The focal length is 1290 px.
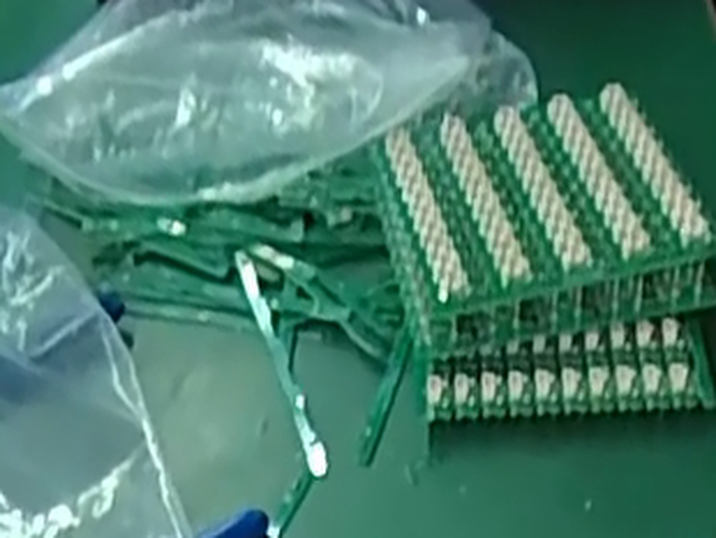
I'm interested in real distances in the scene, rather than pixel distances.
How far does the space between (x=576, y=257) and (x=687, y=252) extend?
3.3cm

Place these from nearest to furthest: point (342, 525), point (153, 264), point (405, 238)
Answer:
point (342, 525) → point (405, 238) → point (153, 264)

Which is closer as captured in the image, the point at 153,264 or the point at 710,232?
the point at 710,232

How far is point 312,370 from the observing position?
1.265 ft

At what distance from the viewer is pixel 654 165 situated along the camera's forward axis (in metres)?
0.388

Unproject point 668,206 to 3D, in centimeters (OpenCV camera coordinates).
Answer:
(9.2, -1.8, 37.5)

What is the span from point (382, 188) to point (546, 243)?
2.39 inches

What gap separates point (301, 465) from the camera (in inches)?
14.17

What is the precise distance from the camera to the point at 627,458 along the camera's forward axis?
0.349 metres

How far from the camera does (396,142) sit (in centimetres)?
40.6

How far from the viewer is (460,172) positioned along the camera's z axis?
0.399 metres

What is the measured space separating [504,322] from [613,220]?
0.151 ft

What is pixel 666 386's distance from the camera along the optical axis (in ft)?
1.151

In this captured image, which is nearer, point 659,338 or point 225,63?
point 659,338

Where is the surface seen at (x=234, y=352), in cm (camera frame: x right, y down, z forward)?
(-3.7, 2.5, 39.5)

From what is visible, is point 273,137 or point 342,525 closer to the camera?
point 342,525

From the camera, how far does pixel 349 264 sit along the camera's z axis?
16.23 inches

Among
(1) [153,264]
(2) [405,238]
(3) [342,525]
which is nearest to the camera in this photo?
(3) [342,525]

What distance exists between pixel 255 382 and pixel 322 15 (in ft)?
0.441

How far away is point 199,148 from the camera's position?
17.65 inches

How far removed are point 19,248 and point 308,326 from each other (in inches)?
3.44

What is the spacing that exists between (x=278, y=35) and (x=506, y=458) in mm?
183

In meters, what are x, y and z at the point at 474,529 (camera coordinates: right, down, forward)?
(0.031, 0.069, 0.338)
